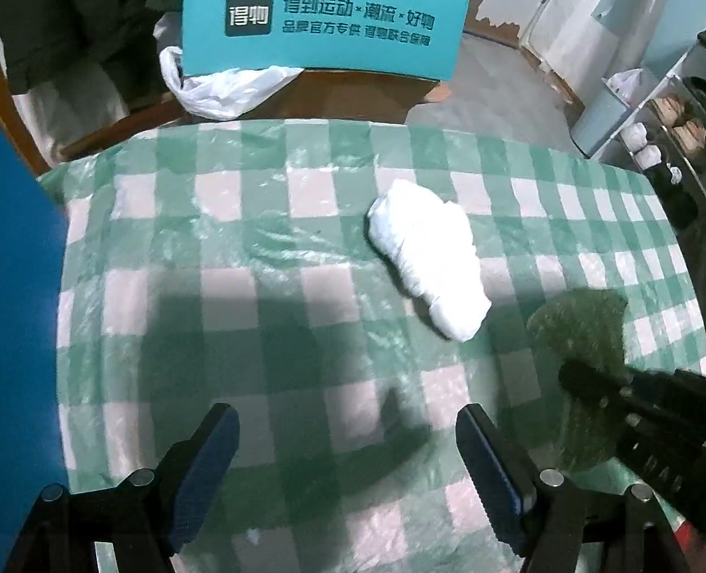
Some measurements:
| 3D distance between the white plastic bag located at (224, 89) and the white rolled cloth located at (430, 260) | 31.6 cm |
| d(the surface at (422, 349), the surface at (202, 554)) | 16.5 cm |
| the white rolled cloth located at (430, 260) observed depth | 18.0 cm |
